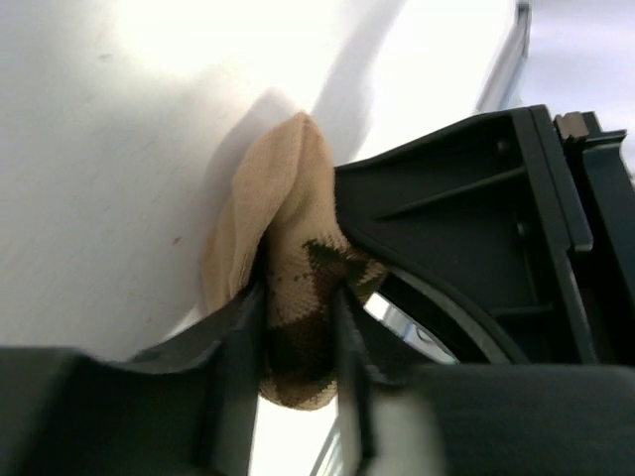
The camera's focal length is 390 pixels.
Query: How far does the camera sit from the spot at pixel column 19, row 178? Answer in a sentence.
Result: It's about 85 millimeters away.
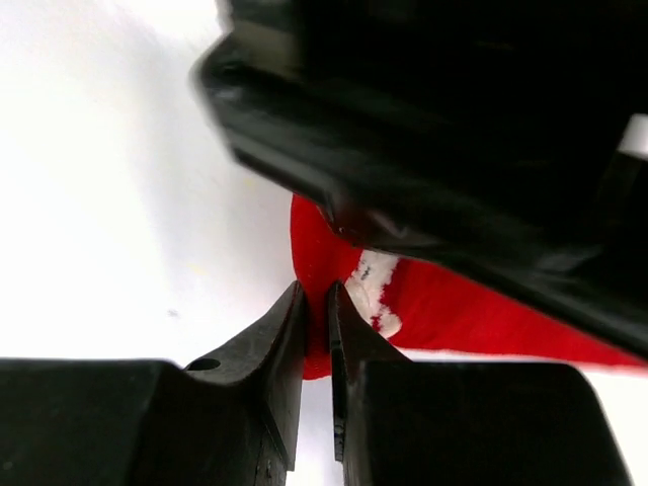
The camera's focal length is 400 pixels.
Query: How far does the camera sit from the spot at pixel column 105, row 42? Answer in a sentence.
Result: It's about 133 millimeters away.
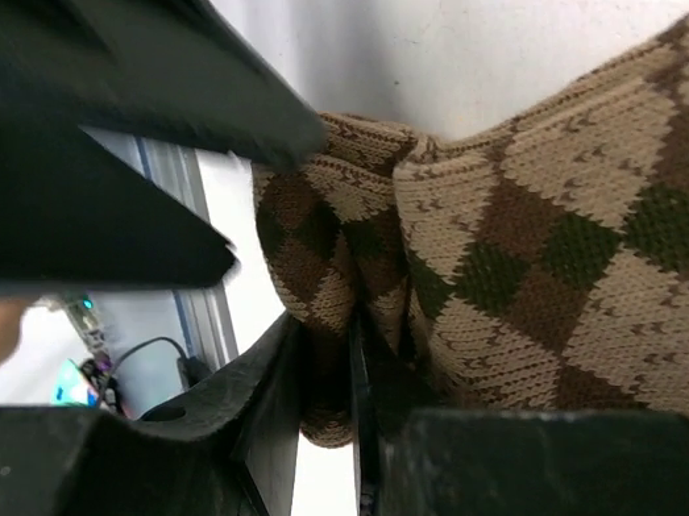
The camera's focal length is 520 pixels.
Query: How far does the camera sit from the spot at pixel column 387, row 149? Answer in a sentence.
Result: It's about 115 millimeters away.
